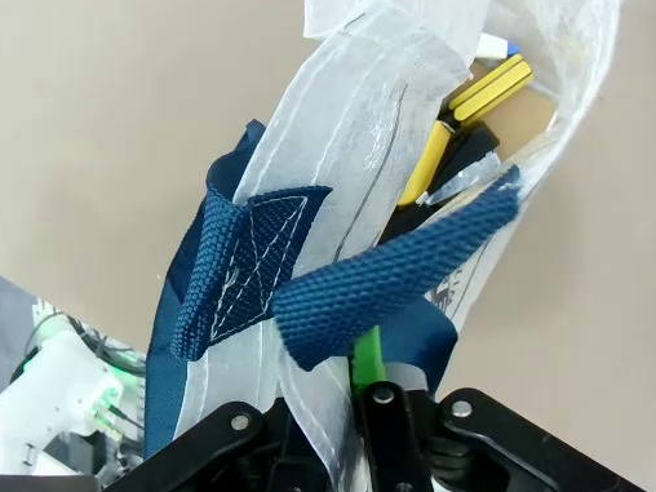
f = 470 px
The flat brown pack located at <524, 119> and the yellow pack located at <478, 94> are 1.6 inches apart.
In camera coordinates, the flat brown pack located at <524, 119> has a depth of 12.2 inches.
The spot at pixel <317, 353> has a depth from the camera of 4.2 inches.
